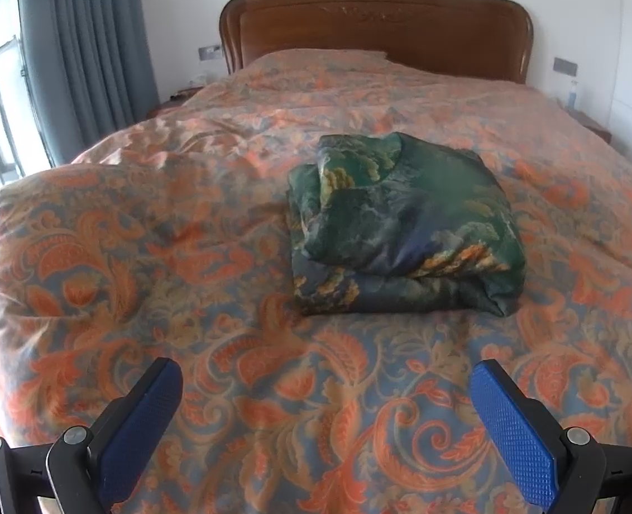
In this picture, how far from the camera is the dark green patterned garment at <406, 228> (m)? roughly 0.309 m
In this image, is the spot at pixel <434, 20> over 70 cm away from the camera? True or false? true
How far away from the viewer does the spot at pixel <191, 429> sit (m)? roughly 0.266 m
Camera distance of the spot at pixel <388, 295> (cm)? roughly 34.9 cm
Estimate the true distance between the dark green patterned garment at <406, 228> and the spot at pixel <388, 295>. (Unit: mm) roughly 77 mm
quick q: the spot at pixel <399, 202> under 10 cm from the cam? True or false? false
